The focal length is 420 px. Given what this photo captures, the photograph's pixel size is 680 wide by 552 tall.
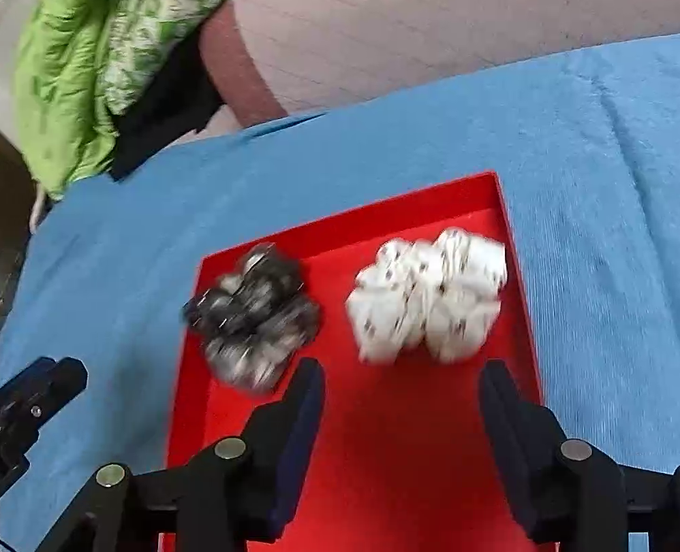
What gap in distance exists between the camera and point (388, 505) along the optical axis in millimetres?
201

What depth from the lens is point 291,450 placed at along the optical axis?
8.4 centimetres

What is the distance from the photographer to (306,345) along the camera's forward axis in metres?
0.277

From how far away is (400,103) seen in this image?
0.392 metres

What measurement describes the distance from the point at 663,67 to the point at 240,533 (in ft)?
1.332

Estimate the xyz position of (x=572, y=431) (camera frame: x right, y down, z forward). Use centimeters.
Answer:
(11.2, 7.9, 17.4)

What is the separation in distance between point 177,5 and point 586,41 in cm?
45.4

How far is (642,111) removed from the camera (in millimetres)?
234

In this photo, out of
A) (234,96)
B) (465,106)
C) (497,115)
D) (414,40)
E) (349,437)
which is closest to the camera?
(349,437)

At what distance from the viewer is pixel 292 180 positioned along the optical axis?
39.6 centimetres

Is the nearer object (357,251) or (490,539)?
(490,539)

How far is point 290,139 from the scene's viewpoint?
1.463 ft

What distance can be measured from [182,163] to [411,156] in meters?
0.327

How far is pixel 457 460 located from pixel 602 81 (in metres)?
0.310

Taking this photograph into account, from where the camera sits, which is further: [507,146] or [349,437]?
[507,146]

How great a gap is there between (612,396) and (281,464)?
0.575 feet

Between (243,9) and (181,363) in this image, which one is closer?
(181,363)

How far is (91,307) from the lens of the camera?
1.504 feet

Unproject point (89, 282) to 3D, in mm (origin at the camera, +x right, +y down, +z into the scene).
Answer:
(-338, 11, 490)

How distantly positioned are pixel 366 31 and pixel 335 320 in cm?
29.4

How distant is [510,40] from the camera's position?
0.340m

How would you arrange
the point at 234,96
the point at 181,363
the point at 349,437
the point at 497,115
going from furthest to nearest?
the point at 234,96, the point at 497,115, the point at 181,363, the point at 349,437

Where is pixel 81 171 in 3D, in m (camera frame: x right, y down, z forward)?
(-0.443, -0.166, 0.594)
